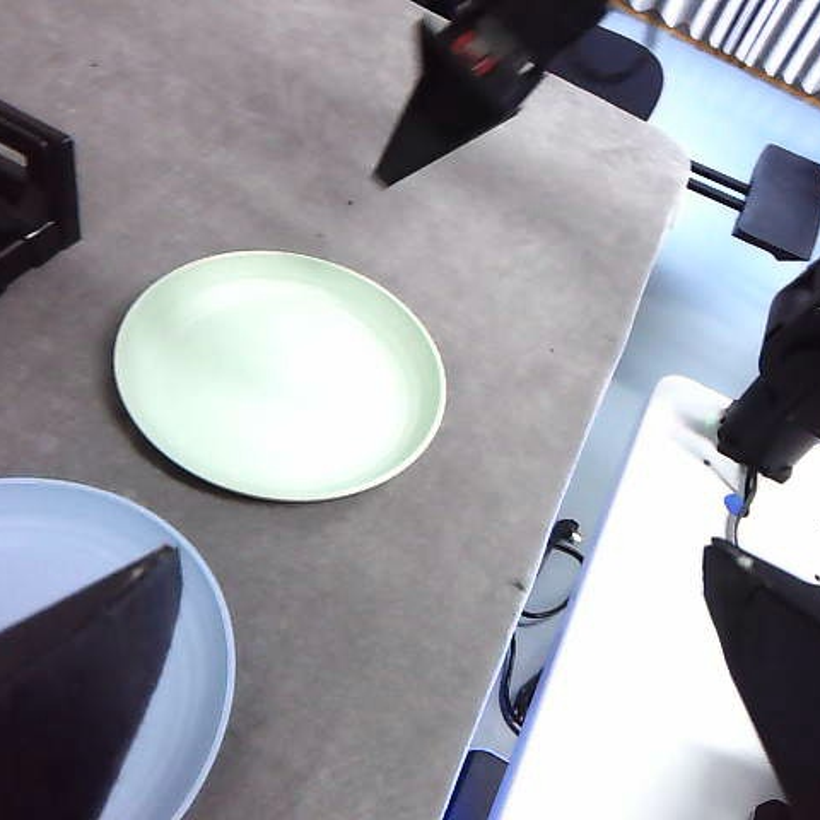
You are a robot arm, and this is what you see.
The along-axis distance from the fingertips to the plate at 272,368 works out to thirty-seven centimetres.
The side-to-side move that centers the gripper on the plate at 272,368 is eleven centimetres to the left.
